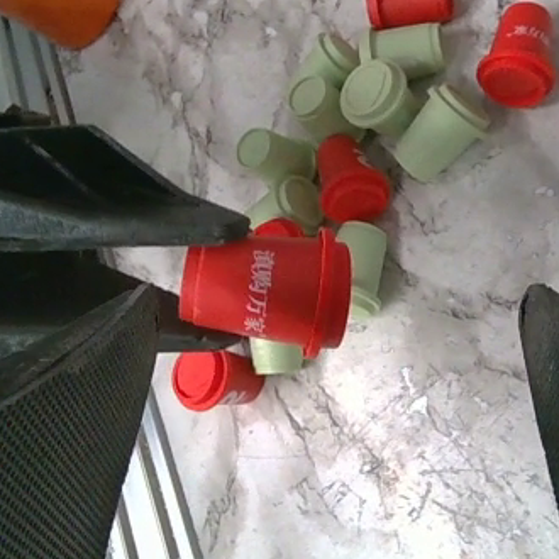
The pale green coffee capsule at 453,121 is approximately 0.028 meters in width.
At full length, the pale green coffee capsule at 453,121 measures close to 0.045 meters.
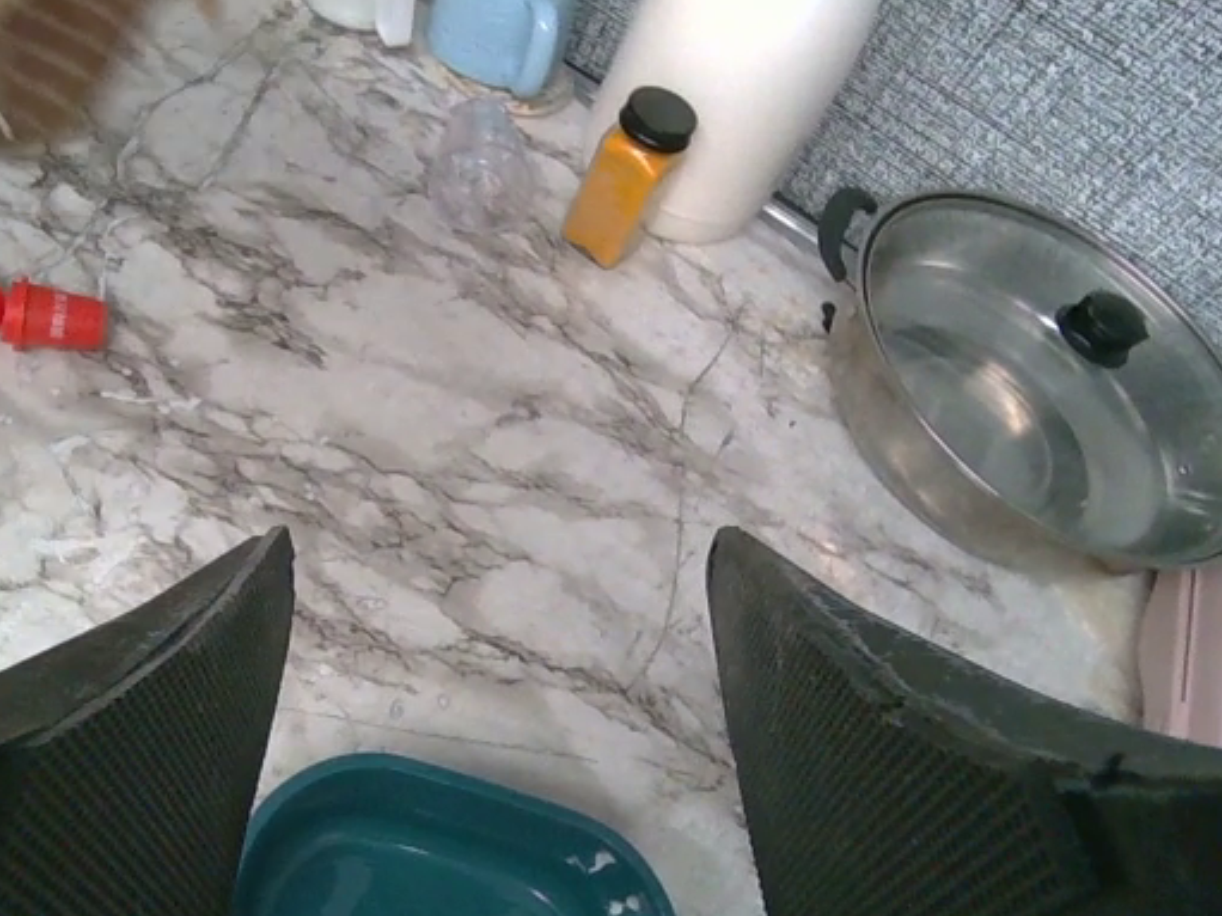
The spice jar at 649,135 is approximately 0.040 meters in width.
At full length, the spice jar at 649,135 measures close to 0.110 meters.
